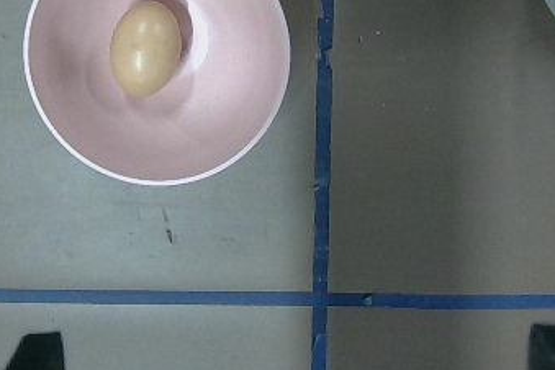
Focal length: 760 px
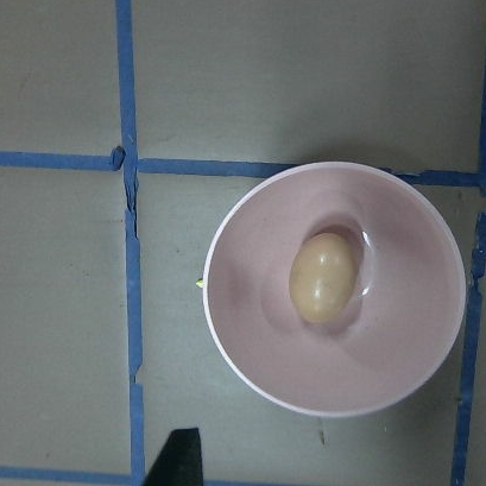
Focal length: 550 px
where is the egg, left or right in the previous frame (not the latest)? Left
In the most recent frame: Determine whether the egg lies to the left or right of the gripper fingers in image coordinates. Left
